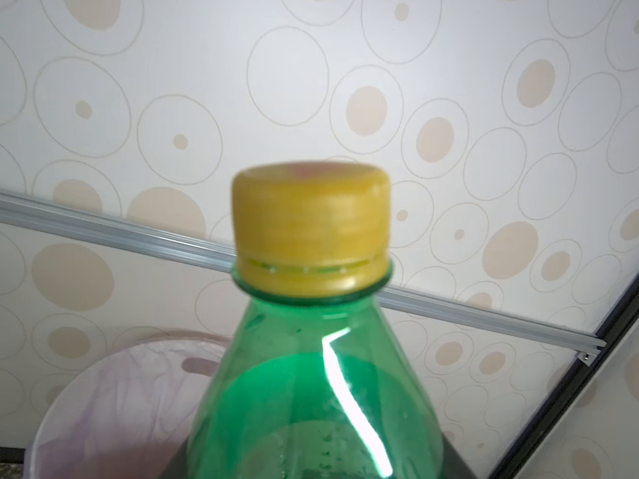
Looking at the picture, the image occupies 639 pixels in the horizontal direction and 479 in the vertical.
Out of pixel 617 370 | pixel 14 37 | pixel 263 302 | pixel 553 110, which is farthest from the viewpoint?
pixel 617 370

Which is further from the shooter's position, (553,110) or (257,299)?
(553,110)

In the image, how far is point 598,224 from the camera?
1.897ft

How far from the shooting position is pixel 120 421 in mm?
422

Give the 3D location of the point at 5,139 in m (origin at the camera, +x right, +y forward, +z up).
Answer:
(-0.382, 0.382, 0.113)

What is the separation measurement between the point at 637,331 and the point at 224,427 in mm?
879

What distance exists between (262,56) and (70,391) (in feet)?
1.366

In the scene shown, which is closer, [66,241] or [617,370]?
[66,241]

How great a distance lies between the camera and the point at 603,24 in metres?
0.455

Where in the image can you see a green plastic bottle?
(305,388)

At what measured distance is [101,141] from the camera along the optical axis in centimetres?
40.0

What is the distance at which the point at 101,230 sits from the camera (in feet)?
1.358

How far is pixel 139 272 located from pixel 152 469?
0.297 meters

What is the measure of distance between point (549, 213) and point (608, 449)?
0.475 m

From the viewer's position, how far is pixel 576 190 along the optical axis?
1.784 ft

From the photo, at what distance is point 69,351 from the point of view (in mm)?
492

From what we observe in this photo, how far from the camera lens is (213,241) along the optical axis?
0.466 m

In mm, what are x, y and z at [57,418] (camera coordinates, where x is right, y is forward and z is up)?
(-260, 301, -167)
